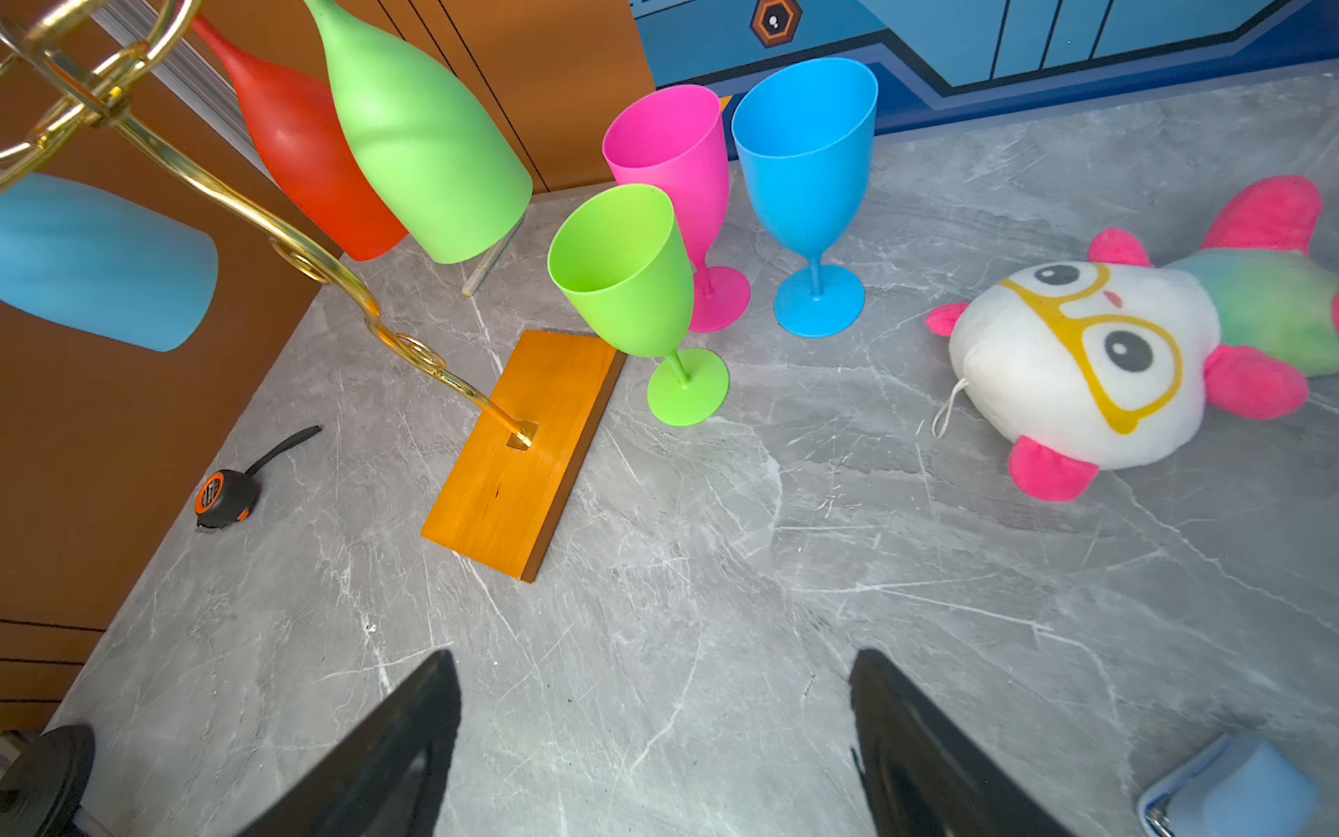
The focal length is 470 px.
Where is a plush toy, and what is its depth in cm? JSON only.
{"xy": [1095, 350], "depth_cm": 24.2}
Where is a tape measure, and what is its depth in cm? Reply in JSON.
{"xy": [230, 492], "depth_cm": 52.5}
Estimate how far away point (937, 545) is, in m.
0.295
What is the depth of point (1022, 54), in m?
0.421
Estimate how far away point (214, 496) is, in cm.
52.4
